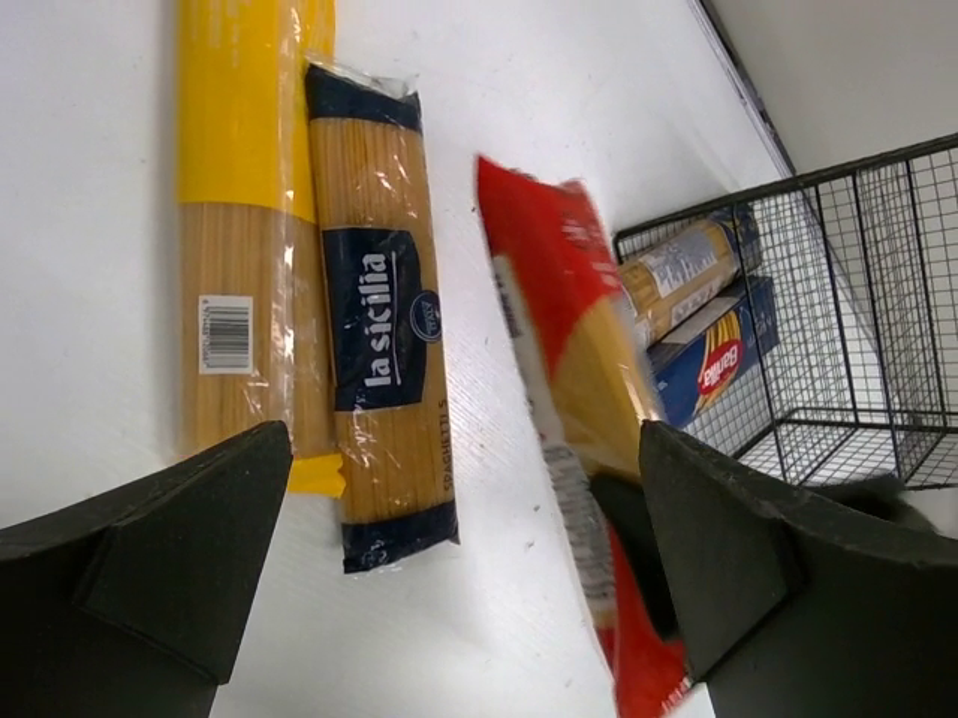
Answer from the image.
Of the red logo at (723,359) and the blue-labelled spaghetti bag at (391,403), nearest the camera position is the blue-labelled spaghetti bag.
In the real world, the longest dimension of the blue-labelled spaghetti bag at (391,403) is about 10.8 inches.
